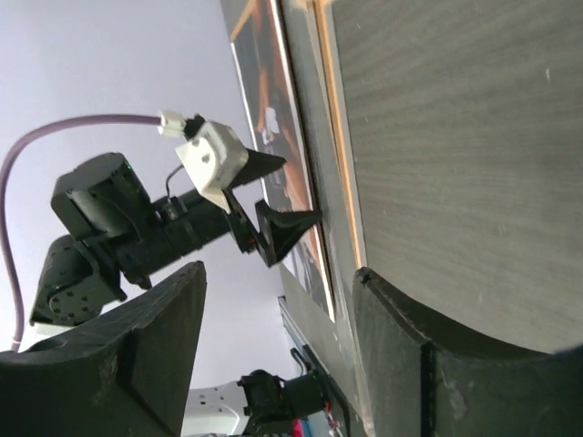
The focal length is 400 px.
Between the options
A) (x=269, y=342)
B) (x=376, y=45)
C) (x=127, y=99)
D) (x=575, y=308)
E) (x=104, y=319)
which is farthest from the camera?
(x=269, y=342)

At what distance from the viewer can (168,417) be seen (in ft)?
0.33

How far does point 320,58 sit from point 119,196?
0.21 metres

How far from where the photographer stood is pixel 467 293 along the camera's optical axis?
22.4cm

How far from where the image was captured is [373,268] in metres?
0.34

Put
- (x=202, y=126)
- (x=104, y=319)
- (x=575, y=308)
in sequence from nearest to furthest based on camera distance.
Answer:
(x=104, y=319)
(x=575, y=308)
(x=202, y=126)

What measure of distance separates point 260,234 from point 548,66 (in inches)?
11.38

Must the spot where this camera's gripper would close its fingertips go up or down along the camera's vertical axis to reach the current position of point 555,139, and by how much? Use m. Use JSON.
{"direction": "up", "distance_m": 0.049}

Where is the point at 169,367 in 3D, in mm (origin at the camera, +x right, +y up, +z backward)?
(-32, -39, -102)

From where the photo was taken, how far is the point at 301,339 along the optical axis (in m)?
0.79

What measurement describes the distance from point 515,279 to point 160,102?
0.75 meters

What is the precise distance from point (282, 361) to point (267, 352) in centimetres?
4.9

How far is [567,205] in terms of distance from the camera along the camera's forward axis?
15.0cm

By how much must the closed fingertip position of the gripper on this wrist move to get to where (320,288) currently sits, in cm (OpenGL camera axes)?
(4.2, -7.1, -36.5)

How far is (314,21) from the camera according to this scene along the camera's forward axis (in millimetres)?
330

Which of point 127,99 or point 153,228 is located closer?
point 153,228

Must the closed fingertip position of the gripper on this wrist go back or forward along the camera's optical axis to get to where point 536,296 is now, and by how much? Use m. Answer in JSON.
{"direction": "forward", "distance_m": 0.026}

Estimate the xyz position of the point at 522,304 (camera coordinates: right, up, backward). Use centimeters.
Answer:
(10.8, -4.0, -18.5)

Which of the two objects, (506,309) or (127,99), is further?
(127,99)

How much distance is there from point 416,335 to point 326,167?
1.072 feet

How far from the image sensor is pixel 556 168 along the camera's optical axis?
151 mm

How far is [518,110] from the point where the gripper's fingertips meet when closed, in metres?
0.12

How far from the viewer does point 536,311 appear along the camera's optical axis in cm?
17.7

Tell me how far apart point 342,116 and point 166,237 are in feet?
0.64

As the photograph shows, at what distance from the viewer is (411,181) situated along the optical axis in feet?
0.82

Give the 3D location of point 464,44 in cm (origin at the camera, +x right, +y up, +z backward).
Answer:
(7.8, 7.9, -17.9)

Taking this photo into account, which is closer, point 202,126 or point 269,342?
point 202,126
